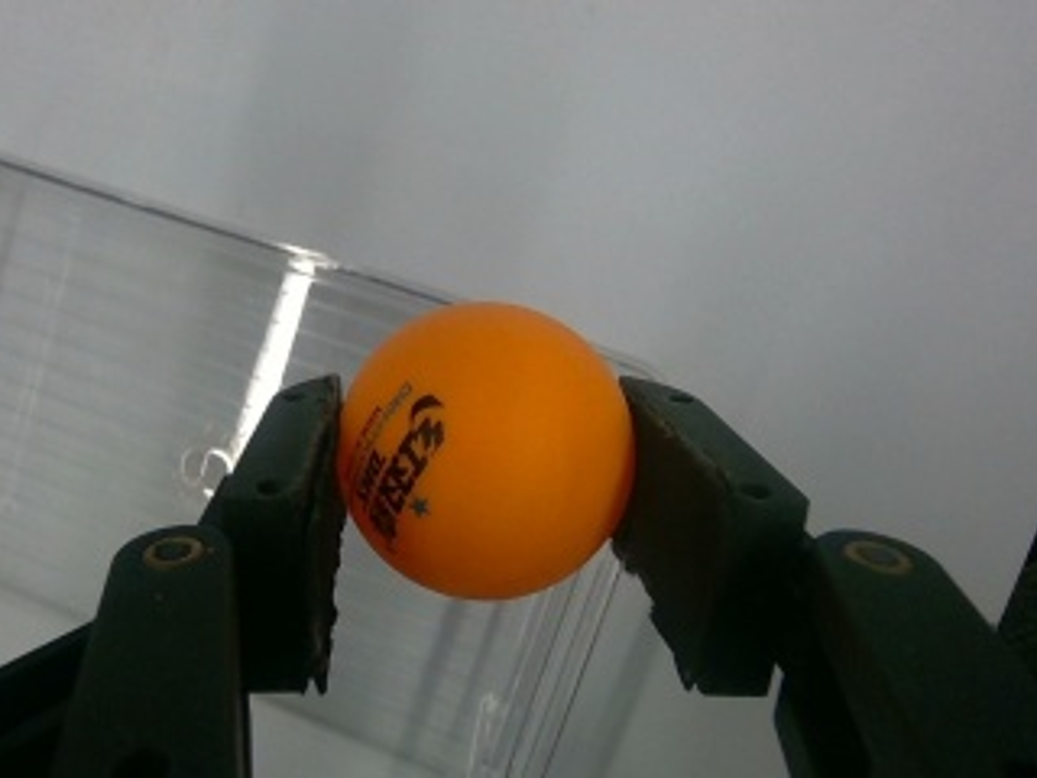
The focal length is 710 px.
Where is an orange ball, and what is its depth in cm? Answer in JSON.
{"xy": [487, 429], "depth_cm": 7.4}
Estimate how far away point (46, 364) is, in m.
0.27
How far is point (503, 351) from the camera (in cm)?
8.1
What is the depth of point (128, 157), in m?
0.26
